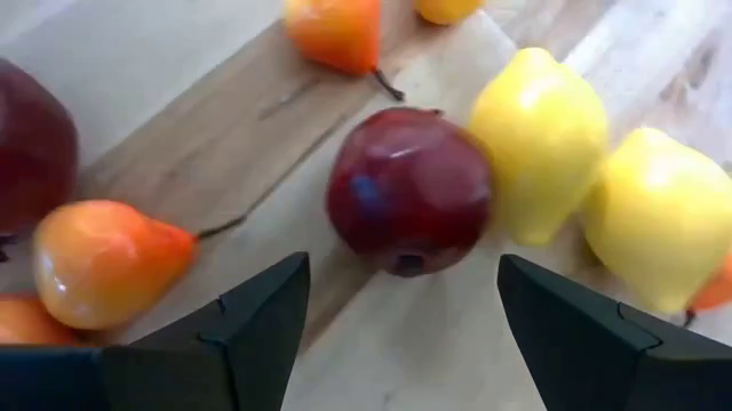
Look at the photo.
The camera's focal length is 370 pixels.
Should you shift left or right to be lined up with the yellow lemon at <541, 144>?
That's right.
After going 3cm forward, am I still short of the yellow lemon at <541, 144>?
no
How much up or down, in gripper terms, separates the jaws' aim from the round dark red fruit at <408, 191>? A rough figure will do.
Nudge it 3cm up.
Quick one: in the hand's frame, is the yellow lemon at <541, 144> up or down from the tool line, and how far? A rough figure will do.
4cm up relative to the gripper axis.
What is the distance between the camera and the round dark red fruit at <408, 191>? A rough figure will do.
Somewhere near 9cm.
